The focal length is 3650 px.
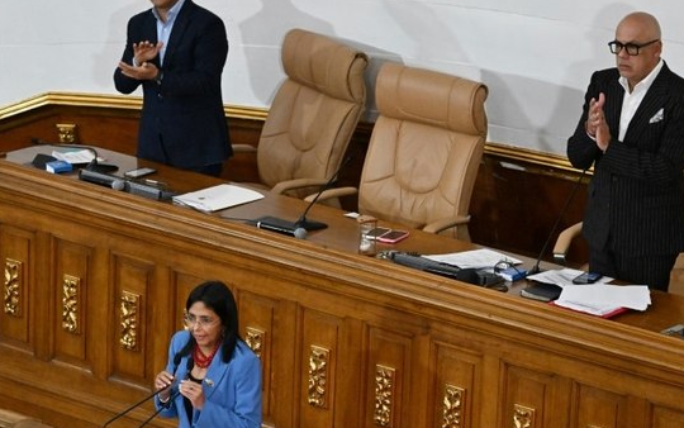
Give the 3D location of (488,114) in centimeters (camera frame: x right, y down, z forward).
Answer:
(62, -42, 1561)

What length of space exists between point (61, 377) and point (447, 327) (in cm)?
233

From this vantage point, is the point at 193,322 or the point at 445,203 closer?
the point at 193,322

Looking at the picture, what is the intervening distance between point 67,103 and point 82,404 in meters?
4.08

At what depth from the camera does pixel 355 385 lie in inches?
462

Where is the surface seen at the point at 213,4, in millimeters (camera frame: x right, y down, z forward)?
(-585, -953, 16607)

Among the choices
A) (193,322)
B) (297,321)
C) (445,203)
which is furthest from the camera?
(445,203)

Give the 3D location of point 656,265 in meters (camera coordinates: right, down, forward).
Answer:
(1.06, 0.17, 12.33)

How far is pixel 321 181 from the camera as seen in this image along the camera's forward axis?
15289 mm

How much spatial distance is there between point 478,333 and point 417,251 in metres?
1.06

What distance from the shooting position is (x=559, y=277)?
38.1ft

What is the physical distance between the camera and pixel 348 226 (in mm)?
12641

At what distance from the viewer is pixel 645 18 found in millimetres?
11841

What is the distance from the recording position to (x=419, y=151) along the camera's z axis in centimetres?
1493

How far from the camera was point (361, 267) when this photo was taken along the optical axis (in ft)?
38.0

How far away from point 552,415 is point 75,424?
8.81ft

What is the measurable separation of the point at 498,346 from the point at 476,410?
0.27m

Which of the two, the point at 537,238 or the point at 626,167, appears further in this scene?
the point at 537,238

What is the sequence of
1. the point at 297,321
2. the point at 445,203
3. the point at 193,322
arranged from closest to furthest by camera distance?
1. the point at 193,322
2. the point at 297,321
3. the point at 445,203

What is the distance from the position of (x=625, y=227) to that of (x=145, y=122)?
2.99m

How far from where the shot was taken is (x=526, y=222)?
1565 cm

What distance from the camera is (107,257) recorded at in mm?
12801

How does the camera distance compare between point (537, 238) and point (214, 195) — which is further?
point (537, 238)
